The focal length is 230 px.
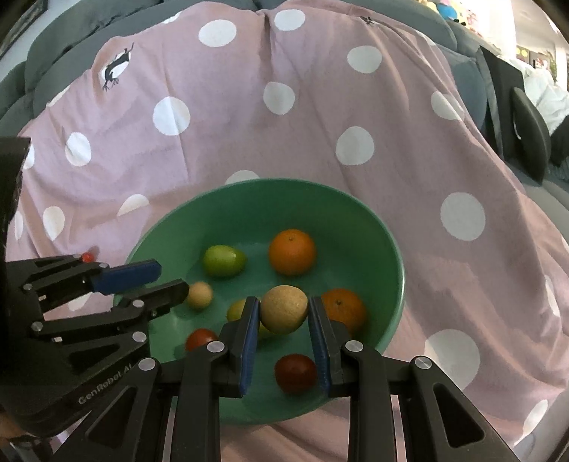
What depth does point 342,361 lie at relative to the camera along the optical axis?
0.238 feet

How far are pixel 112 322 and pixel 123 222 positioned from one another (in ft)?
0.980

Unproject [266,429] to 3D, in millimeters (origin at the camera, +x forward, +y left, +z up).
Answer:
(115, 12, -135)

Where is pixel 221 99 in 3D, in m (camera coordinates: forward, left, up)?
(0.343, 0.107, 0.227)

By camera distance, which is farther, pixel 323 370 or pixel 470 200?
pixel 470 200

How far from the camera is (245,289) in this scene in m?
0.219

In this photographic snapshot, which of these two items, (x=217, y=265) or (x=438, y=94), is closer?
(x=217, y=265)

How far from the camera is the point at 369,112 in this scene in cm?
32.2

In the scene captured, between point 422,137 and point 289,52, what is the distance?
28.9 centimetres

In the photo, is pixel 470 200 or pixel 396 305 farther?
pixel 470 200

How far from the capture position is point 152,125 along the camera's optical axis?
318 millimetres

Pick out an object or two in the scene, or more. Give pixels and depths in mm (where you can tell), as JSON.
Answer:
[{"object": "grey sofa", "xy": [97, 15]}, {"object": "small tan fruit", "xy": [199, 294], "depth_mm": 197}, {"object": "larger tan fruit", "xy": [284, 308], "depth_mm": 106}, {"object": "green bowl", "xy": [394, 271], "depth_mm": 132}]

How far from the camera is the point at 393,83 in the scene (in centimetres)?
30.0

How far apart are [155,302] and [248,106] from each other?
0.363 metres

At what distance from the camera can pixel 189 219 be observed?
21.4 cm

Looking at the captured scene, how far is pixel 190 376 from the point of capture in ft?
0.193

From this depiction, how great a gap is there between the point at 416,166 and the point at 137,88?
46.4 centimetres

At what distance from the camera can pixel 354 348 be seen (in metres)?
0.075
